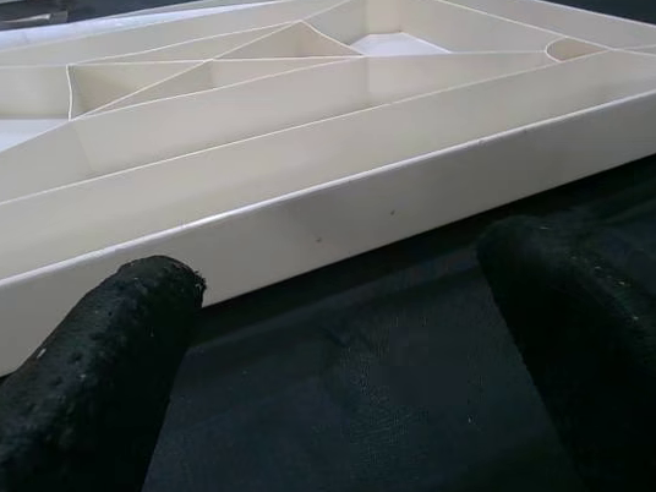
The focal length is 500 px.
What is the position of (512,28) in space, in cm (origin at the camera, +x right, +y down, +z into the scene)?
(11.7, -13.8, 31.3)

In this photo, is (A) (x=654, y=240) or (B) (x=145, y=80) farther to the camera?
(B) (x=145, y=80)

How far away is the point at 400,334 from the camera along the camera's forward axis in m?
0.168

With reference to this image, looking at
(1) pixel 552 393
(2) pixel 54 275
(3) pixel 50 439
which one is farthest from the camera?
(2) pixel 54 275

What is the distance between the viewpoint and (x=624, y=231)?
7.78 inches

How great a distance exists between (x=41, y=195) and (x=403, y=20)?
330 millimetres

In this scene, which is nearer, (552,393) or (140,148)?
(552,393)

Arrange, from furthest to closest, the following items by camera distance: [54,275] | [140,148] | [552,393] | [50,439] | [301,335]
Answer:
[140,148] > [301,335] > [54,275] > [552,393] > [50,439]

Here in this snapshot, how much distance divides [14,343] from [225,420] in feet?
0.209

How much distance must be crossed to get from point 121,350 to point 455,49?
352 millimetres

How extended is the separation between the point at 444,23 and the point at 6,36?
321 mm

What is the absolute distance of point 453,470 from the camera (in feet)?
0.437

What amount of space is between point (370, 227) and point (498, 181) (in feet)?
0.179

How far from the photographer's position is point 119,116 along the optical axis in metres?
0.221

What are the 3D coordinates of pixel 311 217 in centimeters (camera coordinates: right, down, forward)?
(-0.6, -1.0, 16.5)

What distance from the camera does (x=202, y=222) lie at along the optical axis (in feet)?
0.483

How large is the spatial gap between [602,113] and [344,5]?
0.244 metres

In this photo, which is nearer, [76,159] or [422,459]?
[422,459]

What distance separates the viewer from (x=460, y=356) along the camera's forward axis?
0.160 metres

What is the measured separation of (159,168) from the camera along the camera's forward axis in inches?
6.89

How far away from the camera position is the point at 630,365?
64 millimetres

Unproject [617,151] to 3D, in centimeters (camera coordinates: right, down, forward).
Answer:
(12.3, -4.0, 21.3)

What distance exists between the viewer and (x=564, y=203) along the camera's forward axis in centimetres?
21.2
